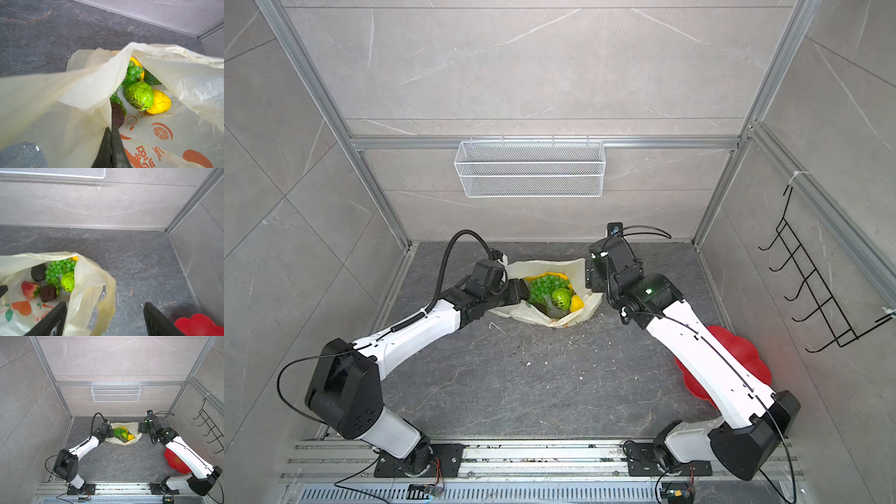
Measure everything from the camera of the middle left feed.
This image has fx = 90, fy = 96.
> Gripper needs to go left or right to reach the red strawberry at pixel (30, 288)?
Left!
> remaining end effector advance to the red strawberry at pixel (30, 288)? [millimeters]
205 mm from the fingertips.
